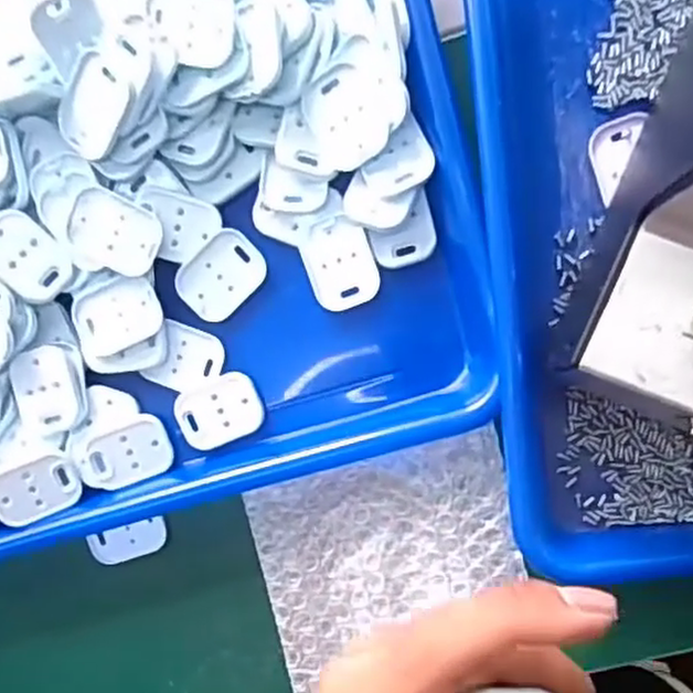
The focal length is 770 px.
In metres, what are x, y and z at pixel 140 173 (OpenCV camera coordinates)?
(-0.092, -0.074, 0.364)

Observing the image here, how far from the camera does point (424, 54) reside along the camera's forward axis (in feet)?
1.133

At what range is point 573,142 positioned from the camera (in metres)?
0.362

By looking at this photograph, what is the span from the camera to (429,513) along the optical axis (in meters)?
0.360

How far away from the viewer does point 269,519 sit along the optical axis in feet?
1.197

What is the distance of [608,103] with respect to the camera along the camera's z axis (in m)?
0.360

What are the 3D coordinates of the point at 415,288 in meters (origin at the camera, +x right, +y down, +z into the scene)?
(0.031, -0.024, 0.363)

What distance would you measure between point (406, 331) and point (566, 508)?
110 mm

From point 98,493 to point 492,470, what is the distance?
0.187 meters

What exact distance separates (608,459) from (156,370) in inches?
8.44

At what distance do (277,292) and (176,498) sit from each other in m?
0.110

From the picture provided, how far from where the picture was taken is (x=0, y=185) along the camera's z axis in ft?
1.192

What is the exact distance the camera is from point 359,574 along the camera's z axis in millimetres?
363

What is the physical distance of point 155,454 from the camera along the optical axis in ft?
1.194

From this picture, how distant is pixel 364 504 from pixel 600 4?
0.781ft

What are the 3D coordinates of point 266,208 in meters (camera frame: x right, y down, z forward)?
(-0.036, -0.059, 0.361)

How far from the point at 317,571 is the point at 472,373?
4.73 inches

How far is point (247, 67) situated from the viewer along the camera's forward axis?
0.346m
